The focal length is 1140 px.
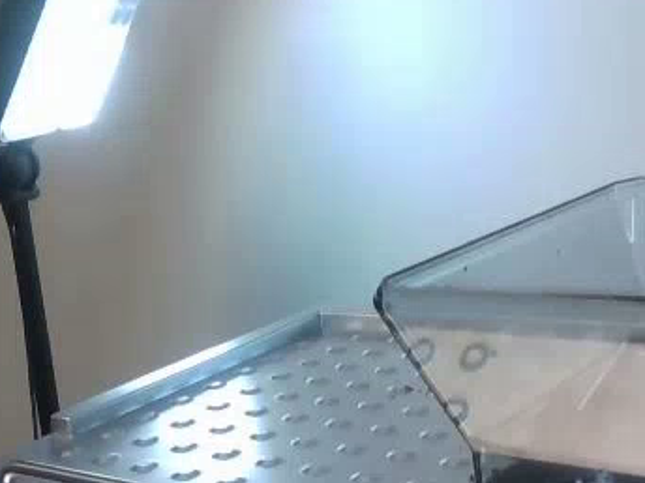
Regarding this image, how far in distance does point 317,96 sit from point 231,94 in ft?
0.397

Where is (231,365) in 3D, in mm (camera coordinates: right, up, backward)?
(-36, -49, -445)

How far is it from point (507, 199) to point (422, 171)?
93 mm

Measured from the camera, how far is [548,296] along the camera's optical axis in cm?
26.0

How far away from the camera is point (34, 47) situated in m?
0.855

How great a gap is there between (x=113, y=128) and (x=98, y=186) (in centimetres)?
7.8

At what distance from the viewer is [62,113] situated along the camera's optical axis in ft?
3.155

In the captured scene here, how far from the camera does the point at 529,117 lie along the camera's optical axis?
116.5 centimetres

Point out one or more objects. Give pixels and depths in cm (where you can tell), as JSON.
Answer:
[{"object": "clear bean hopper", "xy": [636, 341]}, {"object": "black stand", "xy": [30, 304], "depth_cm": 108.9}]

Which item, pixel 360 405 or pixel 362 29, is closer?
pixel 360 405

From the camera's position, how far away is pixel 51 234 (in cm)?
149.5

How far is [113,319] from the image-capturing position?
4.756 ft

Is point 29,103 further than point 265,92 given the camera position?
No

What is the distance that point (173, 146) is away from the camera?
1354 millimetres

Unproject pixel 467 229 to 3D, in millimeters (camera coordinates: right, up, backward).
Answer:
(152, 12, -1214)

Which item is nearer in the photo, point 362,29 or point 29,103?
point 29,103

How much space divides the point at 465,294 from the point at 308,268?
99.3cm

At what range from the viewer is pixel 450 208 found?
121.7 centimetres
